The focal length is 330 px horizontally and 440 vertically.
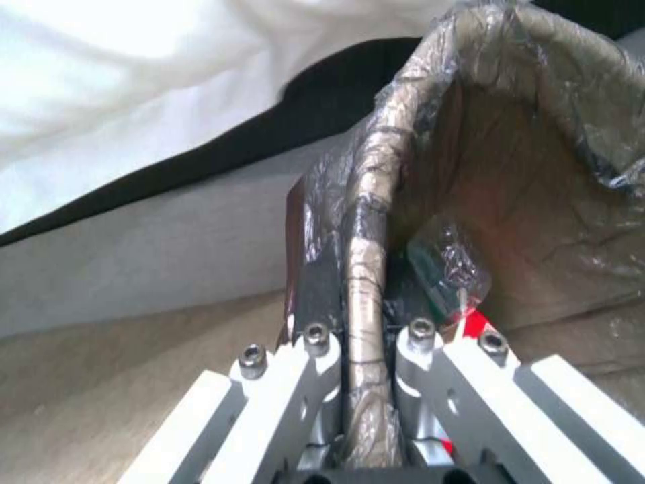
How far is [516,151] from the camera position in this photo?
177mm

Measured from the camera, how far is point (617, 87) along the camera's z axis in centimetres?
15.7

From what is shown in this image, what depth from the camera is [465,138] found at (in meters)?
0.17

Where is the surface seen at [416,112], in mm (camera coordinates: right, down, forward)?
(40, -41, 135)

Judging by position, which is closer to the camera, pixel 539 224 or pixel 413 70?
pixel 413 70

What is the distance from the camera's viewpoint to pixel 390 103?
0.13m

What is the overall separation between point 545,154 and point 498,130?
34 mm

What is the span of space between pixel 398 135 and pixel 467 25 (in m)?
0.05

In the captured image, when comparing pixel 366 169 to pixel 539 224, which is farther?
pixel 539 224

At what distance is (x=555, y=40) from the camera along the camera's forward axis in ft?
0.48

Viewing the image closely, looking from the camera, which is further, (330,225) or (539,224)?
(539,224)

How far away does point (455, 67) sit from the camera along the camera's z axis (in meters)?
0.14

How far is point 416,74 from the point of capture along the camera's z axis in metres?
0.14

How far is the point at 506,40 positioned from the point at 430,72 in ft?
0.13

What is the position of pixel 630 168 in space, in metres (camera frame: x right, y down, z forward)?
(0.167, -0.031, 0.171)

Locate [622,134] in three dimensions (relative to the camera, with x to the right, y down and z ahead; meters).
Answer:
(0.159, -0.043, 0.167)

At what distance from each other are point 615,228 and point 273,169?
29.8 centimetres

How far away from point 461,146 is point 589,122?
6.8 cm

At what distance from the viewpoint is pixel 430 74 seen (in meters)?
0.14

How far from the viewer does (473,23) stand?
141mm

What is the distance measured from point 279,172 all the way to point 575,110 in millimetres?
278
